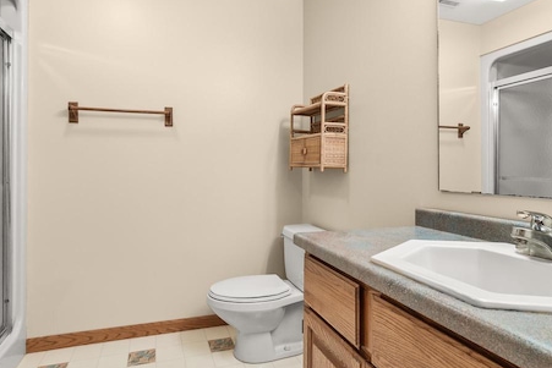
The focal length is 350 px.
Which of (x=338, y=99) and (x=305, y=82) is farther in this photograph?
(x=305, y=82)

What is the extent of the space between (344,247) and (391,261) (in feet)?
0.66

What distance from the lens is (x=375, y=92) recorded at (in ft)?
5.70

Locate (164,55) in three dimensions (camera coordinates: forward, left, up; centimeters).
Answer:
(221, 73, 84)

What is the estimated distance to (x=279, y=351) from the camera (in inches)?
78.6

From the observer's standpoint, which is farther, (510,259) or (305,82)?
(305,82)

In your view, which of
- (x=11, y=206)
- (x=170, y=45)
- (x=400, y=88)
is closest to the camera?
(x=400, y=88)

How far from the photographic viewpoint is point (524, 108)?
3.45 ft

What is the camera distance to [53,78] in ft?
6.55

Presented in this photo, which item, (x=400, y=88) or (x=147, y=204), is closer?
(x=400, y=88)

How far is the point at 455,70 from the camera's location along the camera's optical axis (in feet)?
4.21

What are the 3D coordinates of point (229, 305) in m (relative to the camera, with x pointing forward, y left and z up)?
(1.82, 0.25, -0.63)

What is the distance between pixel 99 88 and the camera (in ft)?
6.84

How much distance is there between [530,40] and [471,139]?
0.34 metres

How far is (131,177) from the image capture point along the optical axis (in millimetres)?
2168

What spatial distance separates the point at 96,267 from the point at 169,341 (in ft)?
2.12

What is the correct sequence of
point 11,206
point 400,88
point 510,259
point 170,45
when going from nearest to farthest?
point 510,259
point 400,88
point 11,206
point 170,45

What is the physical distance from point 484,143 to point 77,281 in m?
2.23

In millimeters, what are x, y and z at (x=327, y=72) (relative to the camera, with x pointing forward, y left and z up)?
(2197, -327, 716)

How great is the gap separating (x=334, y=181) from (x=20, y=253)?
1854 millimetres

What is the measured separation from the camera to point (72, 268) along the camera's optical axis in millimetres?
2071

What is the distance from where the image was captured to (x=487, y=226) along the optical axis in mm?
1115

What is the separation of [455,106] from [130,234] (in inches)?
75.5
